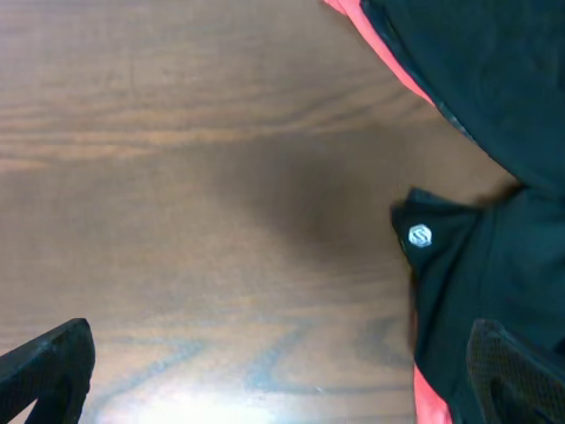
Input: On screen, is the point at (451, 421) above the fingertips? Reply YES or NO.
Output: NO.
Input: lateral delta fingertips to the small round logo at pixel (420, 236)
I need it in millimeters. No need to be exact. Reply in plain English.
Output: Taken left-right from the claw, the small round logo at pixel (420, 236) is located 120mm to the right.
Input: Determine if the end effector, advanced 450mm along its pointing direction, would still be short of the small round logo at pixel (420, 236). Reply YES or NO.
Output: NO
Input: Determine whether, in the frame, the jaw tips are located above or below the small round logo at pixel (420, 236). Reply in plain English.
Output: In the frame, the jaw tips are below the small round logo at pixel (420, 236).
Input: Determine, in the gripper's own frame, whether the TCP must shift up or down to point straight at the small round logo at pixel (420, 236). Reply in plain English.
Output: In the gripper's own frame, the vertical direction toward the small round logo at pixel (420, 236) is down.
